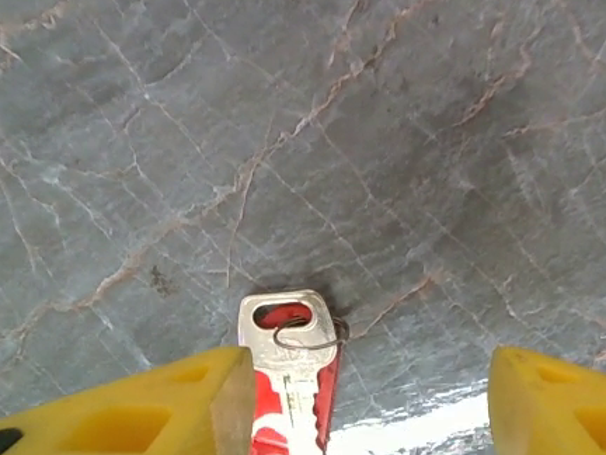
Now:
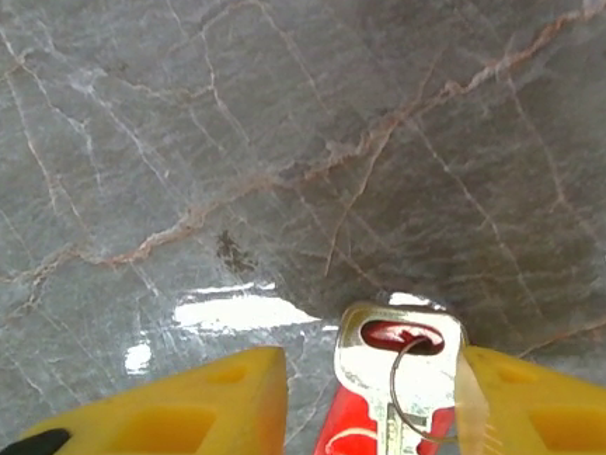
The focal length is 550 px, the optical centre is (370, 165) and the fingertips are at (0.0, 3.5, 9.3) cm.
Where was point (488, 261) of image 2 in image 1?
[335, 252]
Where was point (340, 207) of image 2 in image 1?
[229, 231]
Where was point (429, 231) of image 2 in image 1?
[290, 237]
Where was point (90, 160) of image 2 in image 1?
[58, 231]
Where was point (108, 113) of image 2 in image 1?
[69, 194]
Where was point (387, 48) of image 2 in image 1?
[241, 118]
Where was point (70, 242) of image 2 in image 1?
[46, 298]
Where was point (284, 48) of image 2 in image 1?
[177, 130]
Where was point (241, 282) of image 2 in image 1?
[170, 304]
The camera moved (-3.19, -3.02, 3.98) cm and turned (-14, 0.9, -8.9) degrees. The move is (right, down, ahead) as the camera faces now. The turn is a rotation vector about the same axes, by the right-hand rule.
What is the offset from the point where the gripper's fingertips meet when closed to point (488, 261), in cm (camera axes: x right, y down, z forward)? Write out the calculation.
Match in image 1: (335, 252)
Lens distortion: small
Without the rotation = (335, 252) rotated by (14, -0.9, 8.9) degrees = (324, 110)
Disparity in x = 324 - 488 = -164 px
Pixels from centre = 324 - 370 = -46 px
Depth = (focal length * move right - pixels from centre * move ahead) / disparity = (550 * (-3.19) - (-46) * 3.98) / (-164) = (-1754.5 - (-183.08)) / (-164) = -1571.42 / (-164) = 9.6 cm
Right of the camera = (x - centre x) * depth / focal length = (488 - 370) * 9.6 / 550 = 2.1 cm
Down from the camera = (y - centre y) * depth / focal length = (261 - 165) * 9.6 / 550 = 1.7 cm
Offset = (right, down, depth) - fingertips = (2.1, 1.7, 9.6) - (0.0, 3.5, 9.3) = (2.1, -1.8, 0.3) cm
If I closed now, would that point be between the fingertips? maybe
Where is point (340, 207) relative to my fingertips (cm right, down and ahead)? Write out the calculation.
Match in image 1: (229, 231)
Lens distortion: small
Without the rotation = (229, 231) rotated by (14, -0.9, 8.9) degrees = (221, 73)
Disparity in y = 73 - 207 = -134 px
Pixels from centre = 73 - 165 = -92 px
Depth = (focal length * move down - pixels from centre * move ahead) / disparity = (550 * (-3.02) - (-92) * 3.98) / (-134) = (-1661 - (-366.16)) / (-134) = -1294.84 / (-134) = 9.7 cm
Right of the camera = (x - centre x) * depth / focal length = (340 - 370) * 9.7 / 550 = -0.5 cm
Down from the camera = (y - centre y) * depth / focal length = (207 - 165) * 9.7 / 550 = 0.7 cm
Offset = (right, down, depth) - fingertips = (-0.5, 0.7, 9.7) - (0.0, 3.5, 9.3) = (-0.5, -2.8, 0.4) cm
If I closed now, would that point be between the fingertips? no
